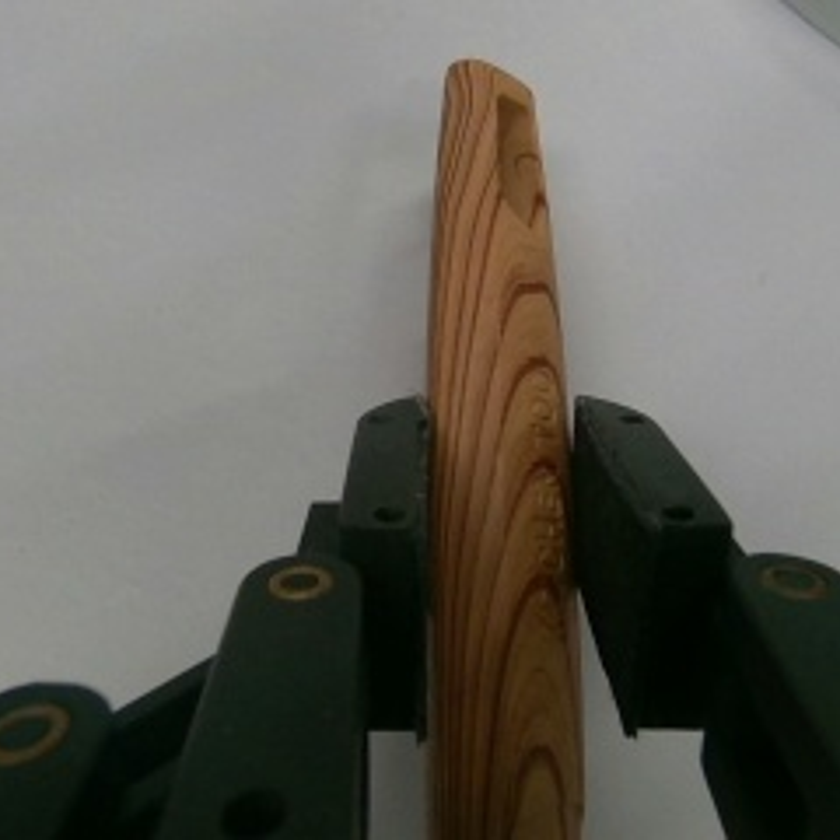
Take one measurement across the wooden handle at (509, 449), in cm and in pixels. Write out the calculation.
Physical size ~ 1.6 cm
Edges: (432, 449), (565, 449)
Size in pixels = 565 - 432 = 133 px
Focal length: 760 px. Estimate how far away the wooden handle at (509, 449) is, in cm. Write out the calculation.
Depth = focal length * physical size / size in pixels = 760 * 1.6 / 133 = 9.1 cm
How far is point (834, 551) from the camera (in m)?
0.124
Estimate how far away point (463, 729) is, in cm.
8.3
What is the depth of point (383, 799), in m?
0.094
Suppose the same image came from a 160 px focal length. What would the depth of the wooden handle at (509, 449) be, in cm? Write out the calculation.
Depth = focal length * physical size / size in pixels = 160 * 1.6 / 133 = 1.9 cm
